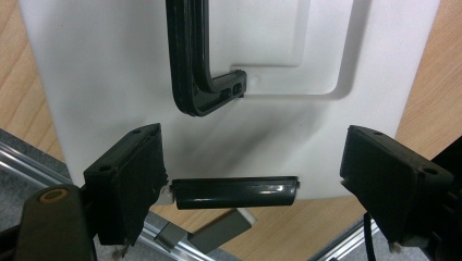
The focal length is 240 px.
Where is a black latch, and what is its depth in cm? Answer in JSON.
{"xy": [234, 191], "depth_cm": 12.8}
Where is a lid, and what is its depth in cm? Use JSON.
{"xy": [109, 82], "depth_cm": 10.5}
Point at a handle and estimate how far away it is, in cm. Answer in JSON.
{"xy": [191, 70], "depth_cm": 6.6}
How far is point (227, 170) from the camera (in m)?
0.126
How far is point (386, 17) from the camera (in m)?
0.104
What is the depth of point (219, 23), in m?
0.100
